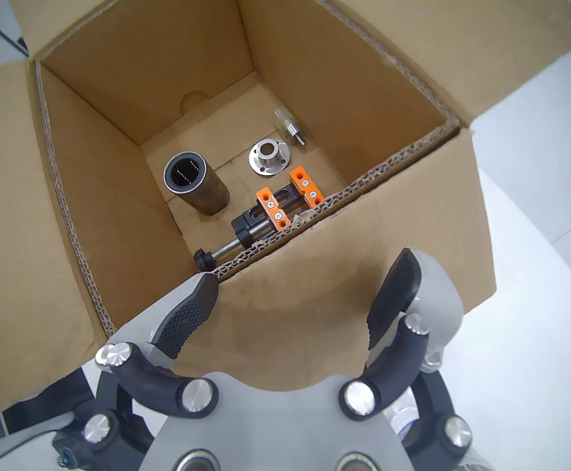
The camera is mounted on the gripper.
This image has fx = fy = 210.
- Between the surface at x=51, y=392 and the surface at x=66, y=392, how far is it in centimeters?
- about 3.5 cm
- The surface at x=51, y=392 is how far from the camera in centimeters?
- about 48.3 cm
- Find the depth of the surface at x=66, y=392. [centimeters]
- about 51.0 cm
